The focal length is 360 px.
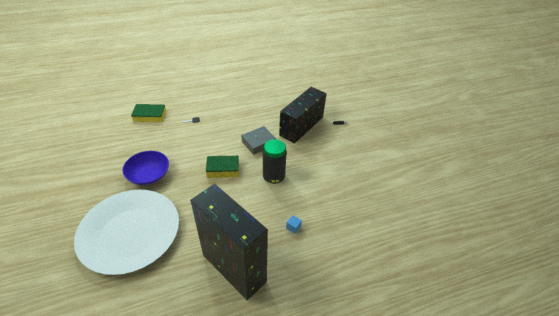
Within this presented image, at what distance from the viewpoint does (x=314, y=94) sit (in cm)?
117.1

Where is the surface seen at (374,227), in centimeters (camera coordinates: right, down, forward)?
(24.8, 18.1, 94.0)

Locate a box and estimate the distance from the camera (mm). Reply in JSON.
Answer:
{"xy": [302, 114], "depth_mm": 1098}

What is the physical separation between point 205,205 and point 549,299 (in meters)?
0.80

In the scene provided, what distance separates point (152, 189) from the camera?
39.50 inches

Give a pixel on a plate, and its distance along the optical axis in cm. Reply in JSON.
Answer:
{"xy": [126, 232], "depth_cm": 90.0}

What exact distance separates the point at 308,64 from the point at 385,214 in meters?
0.77

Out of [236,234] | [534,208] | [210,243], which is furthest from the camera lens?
[534,208]

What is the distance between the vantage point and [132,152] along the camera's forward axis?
110.1cm

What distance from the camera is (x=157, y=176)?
3.387 feet

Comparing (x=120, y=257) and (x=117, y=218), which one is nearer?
(x=120, y=257)

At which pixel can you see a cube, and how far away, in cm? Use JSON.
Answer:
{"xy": [293, 224], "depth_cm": 90.5}

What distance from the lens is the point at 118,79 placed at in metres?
1.37

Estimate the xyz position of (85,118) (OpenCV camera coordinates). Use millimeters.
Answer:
(-649, -131, 1204)

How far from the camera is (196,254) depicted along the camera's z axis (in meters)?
0.87

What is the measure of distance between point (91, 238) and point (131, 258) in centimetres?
12.0

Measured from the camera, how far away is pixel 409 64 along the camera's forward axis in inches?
59.78

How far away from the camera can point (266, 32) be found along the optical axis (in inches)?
66.07

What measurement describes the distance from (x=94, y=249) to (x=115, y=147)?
1.195ft

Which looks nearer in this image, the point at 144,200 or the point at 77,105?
the point at 144,200
